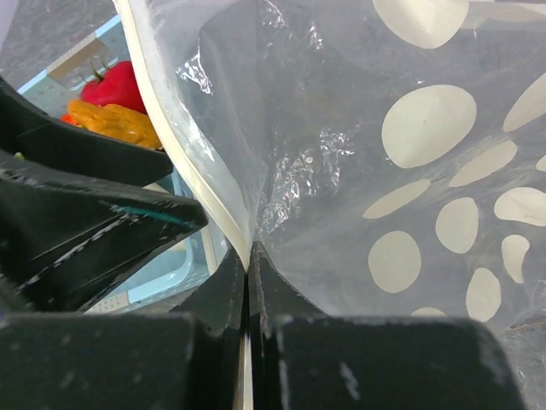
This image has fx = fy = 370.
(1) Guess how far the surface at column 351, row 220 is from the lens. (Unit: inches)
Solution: 12.3 inches
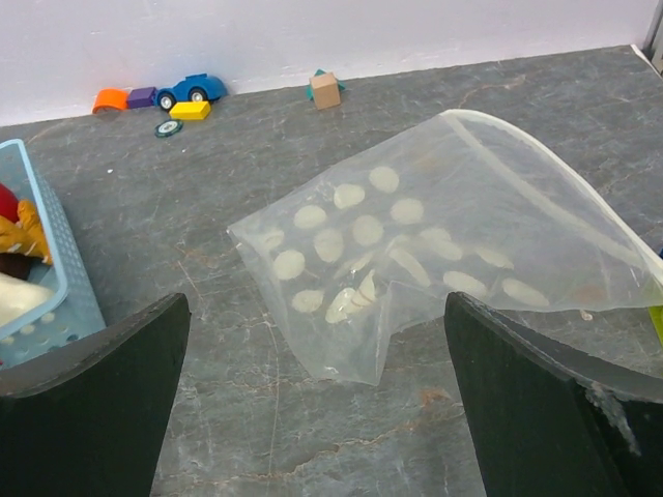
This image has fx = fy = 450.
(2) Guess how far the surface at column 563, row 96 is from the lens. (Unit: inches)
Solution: 19.1 inches
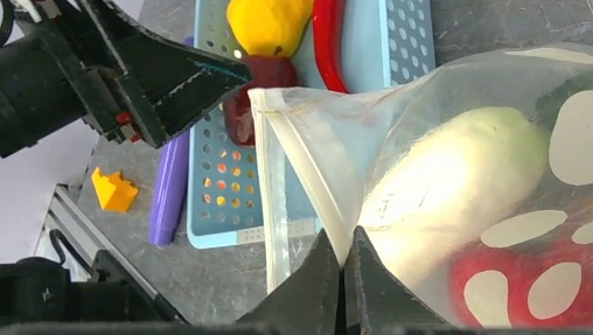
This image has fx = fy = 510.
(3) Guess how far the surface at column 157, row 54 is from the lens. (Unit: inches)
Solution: 12.1 inches
